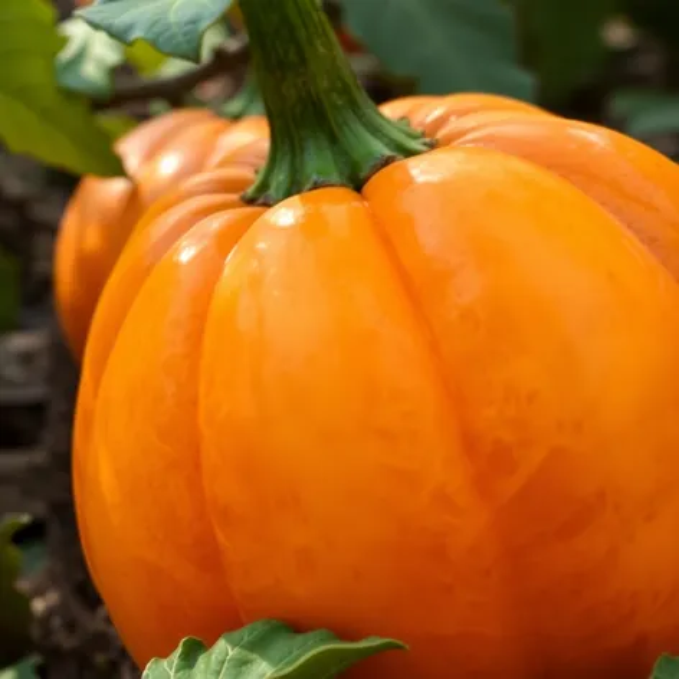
Measured from the camera, the background pumpkin at pixel [135, 193] is 31.0 inches away.
